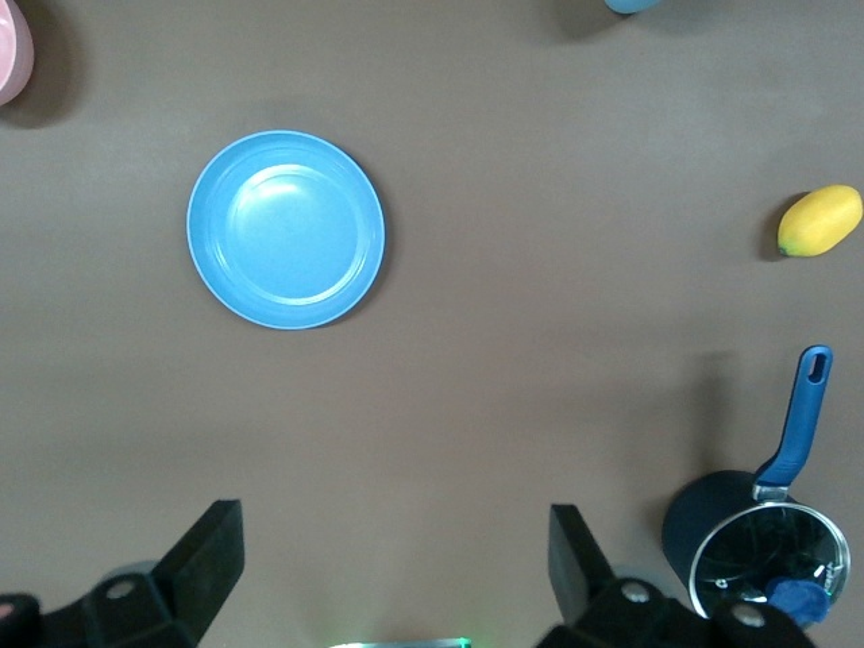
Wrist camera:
How much is the width of the blue plate at column 284, row 219? Reply in plain English. -> About 7.9 in.
